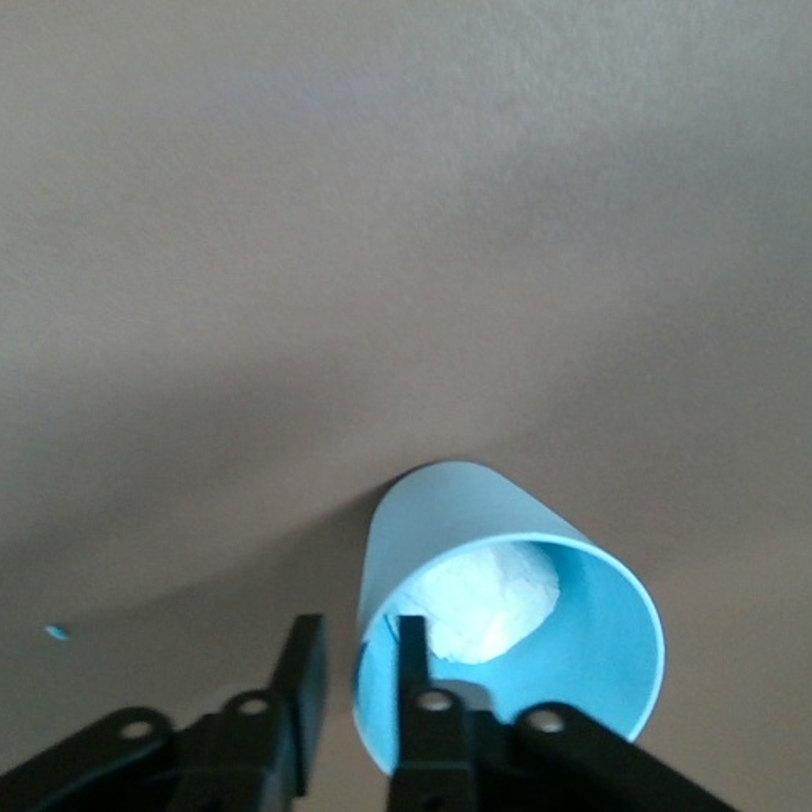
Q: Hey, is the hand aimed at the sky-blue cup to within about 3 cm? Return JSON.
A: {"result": false}
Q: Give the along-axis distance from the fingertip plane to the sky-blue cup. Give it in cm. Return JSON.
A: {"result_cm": 1.5}
